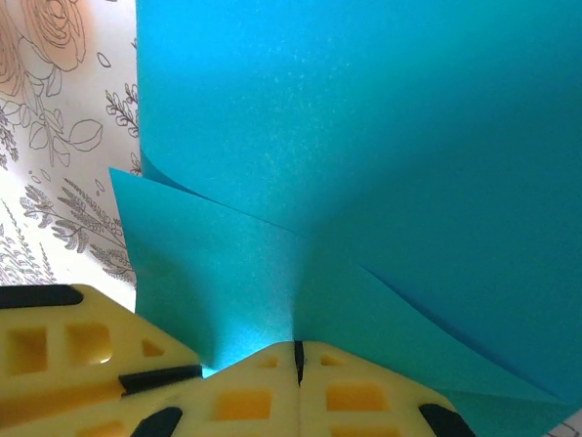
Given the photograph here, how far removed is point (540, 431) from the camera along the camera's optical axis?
66mm

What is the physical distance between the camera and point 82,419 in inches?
3.21

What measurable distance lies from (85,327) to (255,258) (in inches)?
1.84

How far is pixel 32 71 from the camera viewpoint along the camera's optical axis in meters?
0.110

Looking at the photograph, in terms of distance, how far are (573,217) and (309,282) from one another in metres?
0.049

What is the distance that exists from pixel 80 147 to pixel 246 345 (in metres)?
0.076

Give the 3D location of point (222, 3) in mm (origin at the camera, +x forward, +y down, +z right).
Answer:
(65, -37, -12)

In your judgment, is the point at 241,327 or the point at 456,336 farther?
the point at 241,327

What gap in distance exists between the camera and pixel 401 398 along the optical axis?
0.212 feet

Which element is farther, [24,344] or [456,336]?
[24,344]

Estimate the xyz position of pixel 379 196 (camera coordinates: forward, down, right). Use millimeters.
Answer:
(65, -4, 15)

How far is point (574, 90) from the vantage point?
0.045 metres

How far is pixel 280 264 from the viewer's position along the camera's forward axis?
0.280 feet

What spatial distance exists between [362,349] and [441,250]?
0.030 metres

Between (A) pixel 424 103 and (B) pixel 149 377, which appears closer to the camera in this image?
(A) pixel 424 103

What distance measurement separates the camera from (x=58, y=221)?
147 millimetres

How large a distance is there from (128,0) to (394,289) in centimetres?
7.9

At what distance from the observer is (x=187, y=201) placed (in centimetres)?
9.3

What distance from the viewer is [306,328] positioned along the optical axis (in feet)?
0.293

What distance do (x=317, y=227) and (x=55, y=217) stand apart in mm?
120

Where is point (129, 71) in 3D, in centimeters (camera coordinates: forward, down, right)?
(8.7, -3.3, -3.7)
